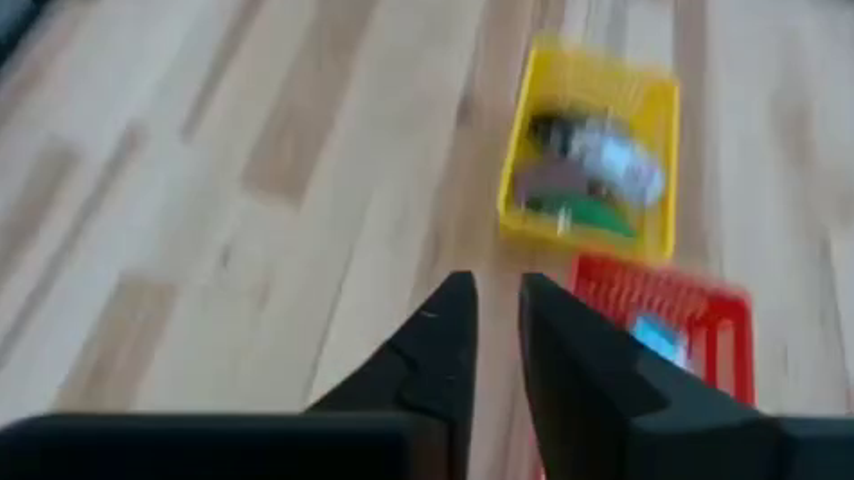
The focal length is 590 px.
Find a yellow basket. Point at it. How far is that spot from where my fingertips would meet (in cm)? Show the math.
Where the fingertips would meet: at (500, 295), depth ≈ 10.9 cm
Yellow basket: at (576, 80), depth ≈ 44.3 cm
Forward = object depth - fingertip depth = 44.3 - 10.9 = 33.4 cm
Right of the fingertips ≈ 9.0 cm
Down from the fingertips ≈ -10.7 cm
Distance = √(forward² + right² + down²) = √(33.4² + 9.0² + (-10.7)²) = 36.2 cm
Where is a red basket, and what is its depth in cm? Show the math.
Pixel: (624, 290)
Edge pixels: (601, 257), (752, 354)
Apparent span = √((752 - 601)² + (354 - 257)²) = 179 px
Real span ≈ 10.2 cm
Depth = focal length · real span / apparent span = 590 · 10.2 / 179 = 33.6 cm
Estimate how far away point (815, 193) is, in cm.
47.4
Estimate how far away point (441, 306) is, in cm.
9.0
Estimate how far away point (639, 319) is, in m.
0.37
